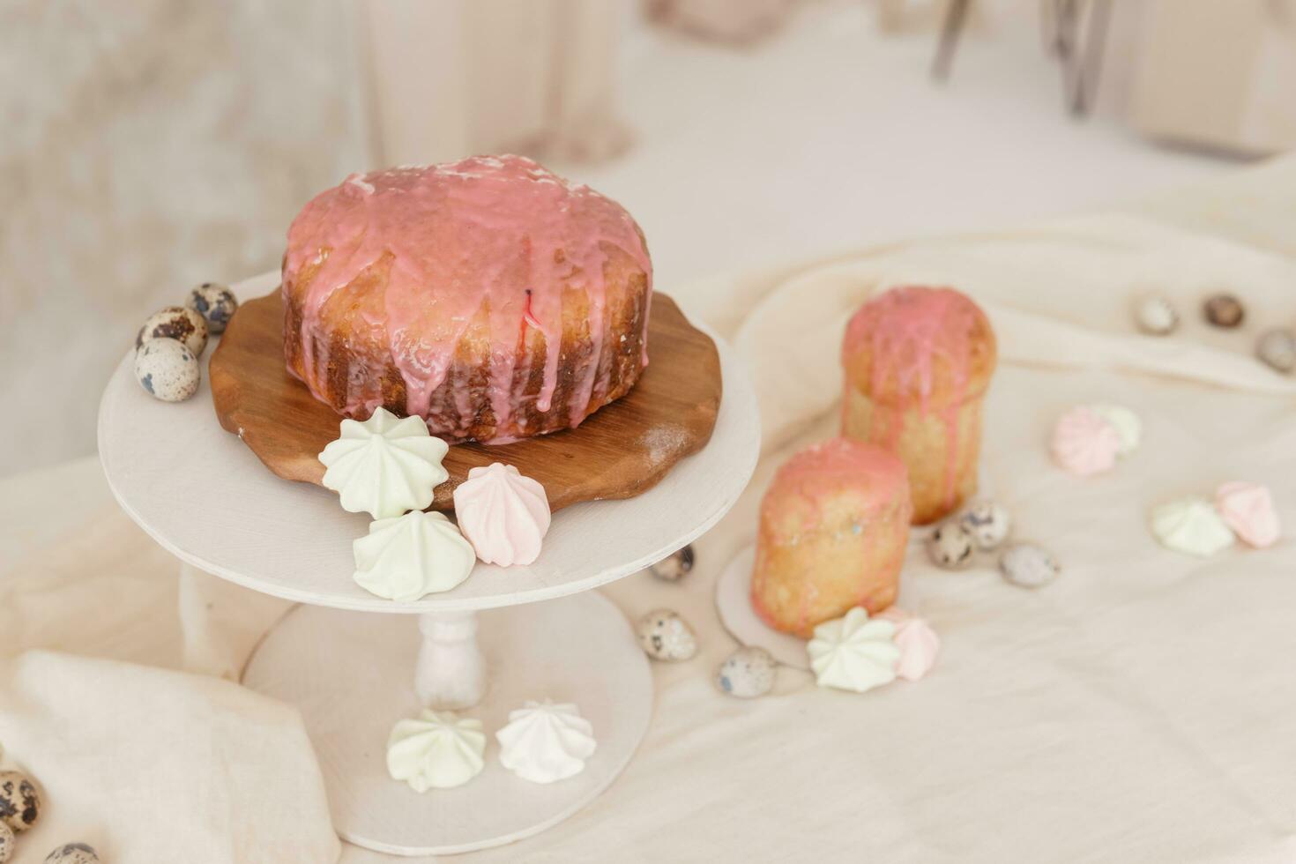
<question>The white meringue cookie at column 383, row 465 width, in mm?</question>
<answer>53</answer>
<question>Actual length of the white round plate at column 316, row 532, please. Give it in mm.</question>
<answer>270</answer>
<question>How much is the width of the pink meringue cookie at column 502, row 515, in mm?</question>
<answer>48</answer>
<question>Before the grasp: does the white cake stand at column 430, row 629 fit within a 710 mm grip aperture? Write 1 for yes and 0 for no.</question>
<answer>1</answer>
